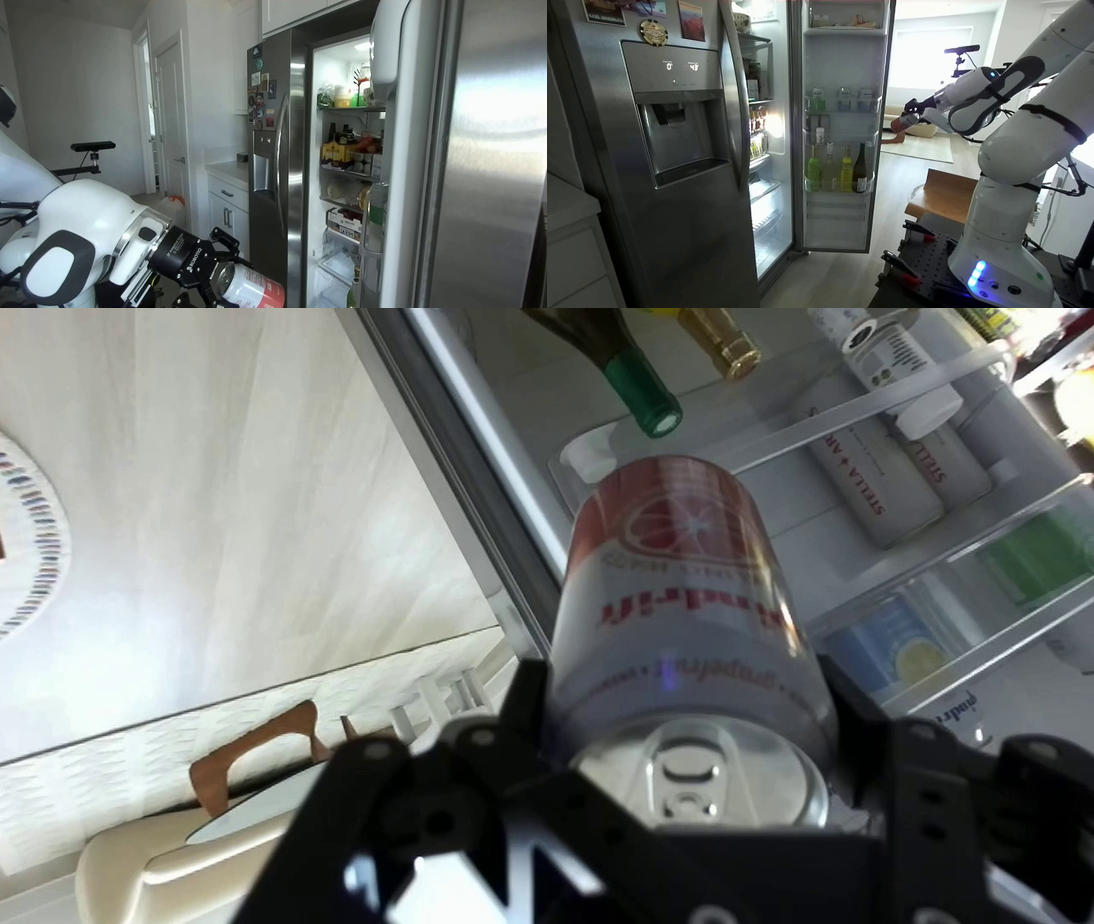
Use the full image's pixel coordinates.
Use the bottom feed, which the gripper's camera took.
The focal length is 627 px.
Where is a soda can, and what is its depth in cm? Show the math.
Location: (688, 590)
Edge pixels: (557, 629), (814, 657)
Span in pixels = sqrt((814 - 557)^2 + (657 - 629)^2) = 259 px
Physical span: about 5.9 cm
Distance = focal length * physical span / span in pixels = 627 * 5.9 / 259 = 14.3 cm
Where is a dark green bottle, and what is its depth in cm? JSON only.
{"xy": [645, 393], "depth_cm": 40.9}
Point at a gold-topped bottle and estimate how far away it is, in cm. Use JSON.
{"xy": [728, 347], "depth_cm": 43.5}
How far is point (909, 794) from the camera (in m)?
0.095
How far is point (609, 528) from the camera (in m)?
0.166
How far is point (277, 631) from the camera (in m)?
2.420
